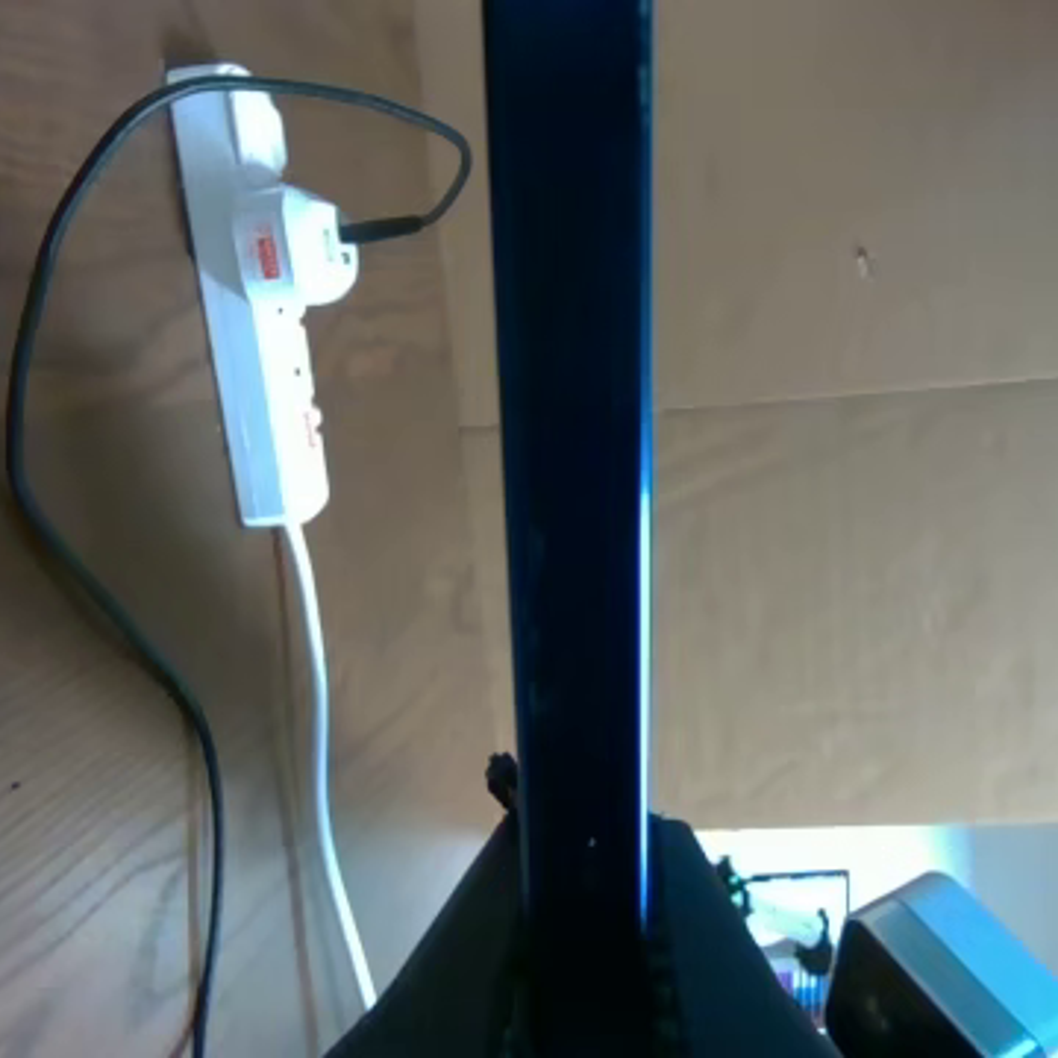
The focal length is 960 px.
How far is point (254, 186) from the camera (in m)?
0.418
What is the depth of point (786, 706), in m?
0.912
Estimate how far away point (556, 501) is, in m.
0.063
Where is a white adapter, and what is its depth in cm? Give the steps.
Location: (277, 265)
Endpoints: (247, 91), (319, 511)
Span in pixels = √((319 − 247)² + (511 − 91)²) = 426 px
Actual span ≈ 19.6 cm
Depth = focal length × actual span / span in pixels = 960 × 19.6 / 426 = 44.2 cm
